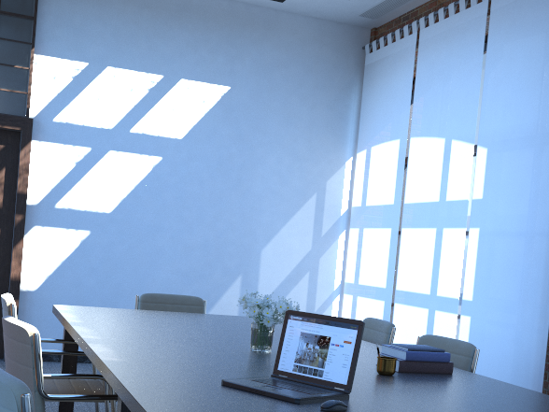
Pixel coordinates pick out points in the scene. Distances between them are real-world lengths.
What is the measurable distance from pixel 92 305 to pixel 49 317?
0.44 metres

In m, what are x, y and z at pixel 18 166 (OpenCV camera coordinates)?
(-2.57, -0.38, 8.53)

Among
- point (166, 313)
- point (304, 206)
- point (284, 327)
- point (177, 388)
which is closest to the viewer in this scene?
point (177, 388)

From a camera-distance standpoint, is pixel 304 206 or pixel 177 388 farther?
pixel 304 206

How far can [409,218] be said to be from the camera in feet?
26.8

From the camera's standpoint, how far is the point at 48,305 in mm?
8524

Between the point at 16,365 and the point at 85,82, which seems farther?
the point at 85,82

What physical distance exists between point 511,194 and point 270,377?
4039 millimetres

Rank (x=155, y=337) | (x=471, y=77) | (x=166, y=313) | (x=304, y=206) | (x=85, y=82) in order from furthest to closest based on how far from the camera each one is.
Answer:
(x=304, y=206) > (x=85, y=82) > (x=471, y=77) > (x=166, y=313) > (x=155, y=337)

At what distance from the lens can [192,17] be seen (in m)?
9.10

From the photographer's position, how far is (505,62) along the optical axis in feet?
22.7

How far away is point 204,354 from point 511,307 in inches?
134

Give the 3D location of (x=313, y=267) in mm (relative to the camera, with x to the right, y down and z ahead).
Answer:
(445, 707, 9471)

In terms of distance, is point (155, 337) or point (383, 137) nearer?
point (155, 337)

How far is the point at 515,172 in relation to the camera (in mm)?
6571

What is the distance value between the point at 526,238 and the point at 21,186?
493cm

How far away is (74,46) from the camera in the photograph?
8.70m

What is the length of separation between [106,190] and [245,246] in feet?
5.26

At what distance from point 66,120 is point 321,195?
2.89m

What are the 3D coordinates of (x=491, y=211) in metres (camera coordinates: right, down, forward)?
(1.80, 0.04, 6.83)

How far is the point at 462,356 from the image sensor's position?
14.4 ft

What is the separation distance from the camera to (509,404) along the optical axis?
10.0 feet

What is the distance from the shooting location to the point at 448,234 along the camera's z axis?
7433 millimetres
